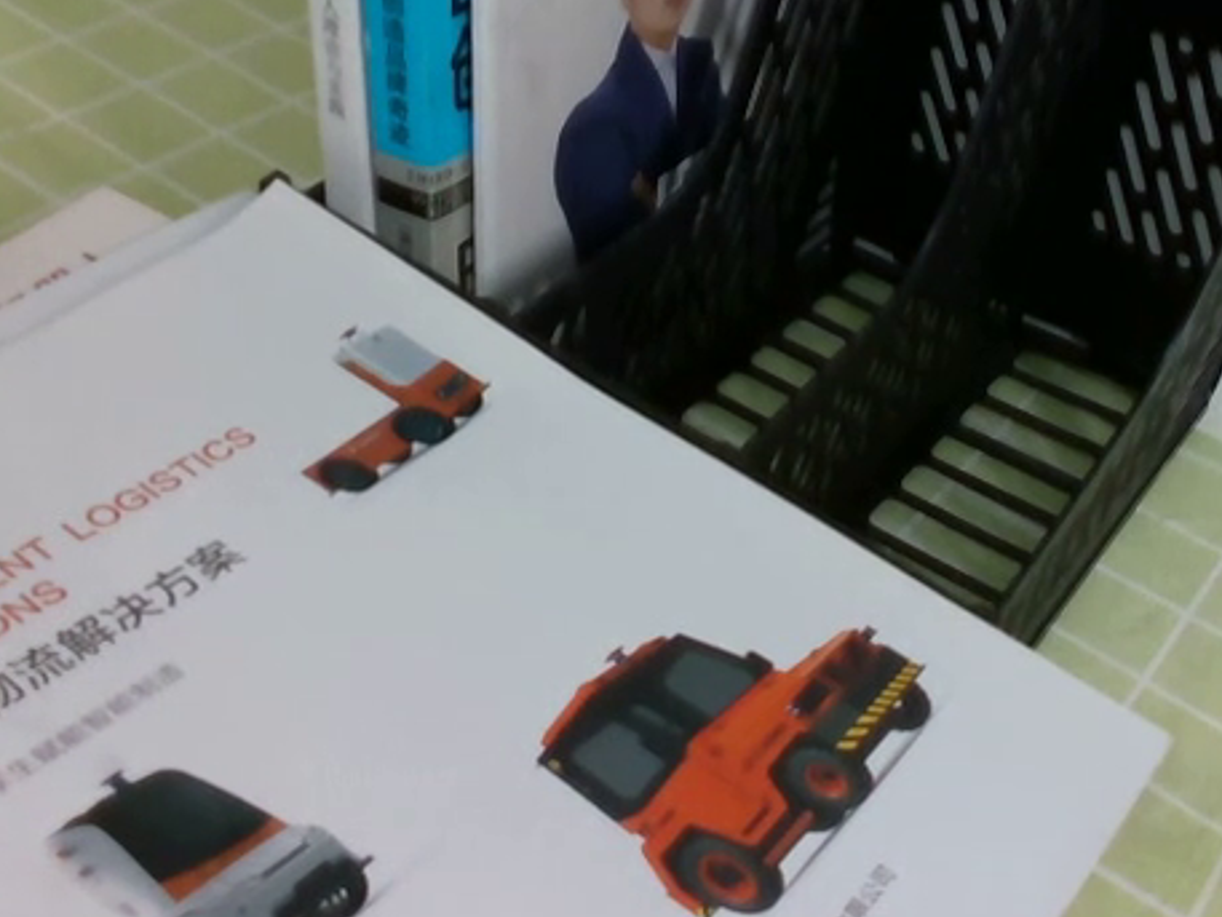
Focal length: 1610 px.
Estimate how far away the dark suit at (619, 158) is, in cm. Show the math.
Real size ≈ 7.5 cm
Opposite edges: (571, 231), (700, 37)
Size in pixels = √((700 − 571)² + (231 − 37)²) = 233 px
Distance from the camera = focal length × real size ÷ size in pixels = 1610 × 7.5 ÷ 233 = 51.8 cm
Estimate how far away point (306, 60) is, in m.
0.705
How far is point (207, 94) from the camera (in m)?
0.675
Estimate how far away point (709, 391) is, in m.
0.612
